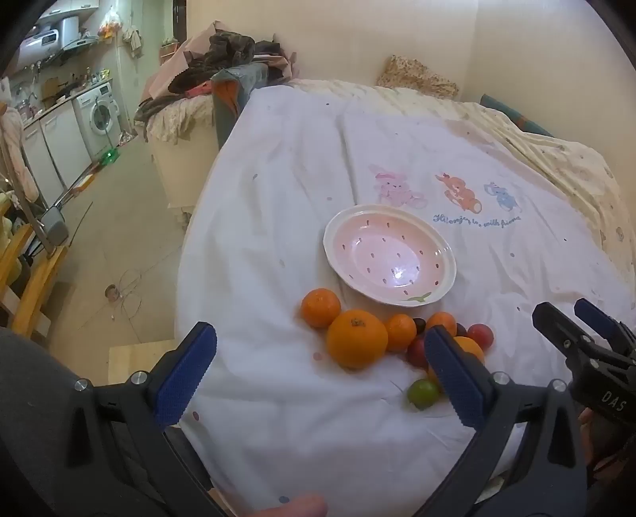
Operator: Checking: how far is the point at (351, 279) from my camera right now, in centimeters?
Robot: 29.0 cm
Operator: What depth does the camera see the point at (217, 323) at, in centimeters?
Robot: 24.1 cm
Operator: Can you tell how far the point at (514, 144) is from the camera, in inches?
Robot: 29.0 in
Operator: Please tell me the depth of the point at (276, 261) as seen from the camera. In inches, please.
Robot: 11.8 in
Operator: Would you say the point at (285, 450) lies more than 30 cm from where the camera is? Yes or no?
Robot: no
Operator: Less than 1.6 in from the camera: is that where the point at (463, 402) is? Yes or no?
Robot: no
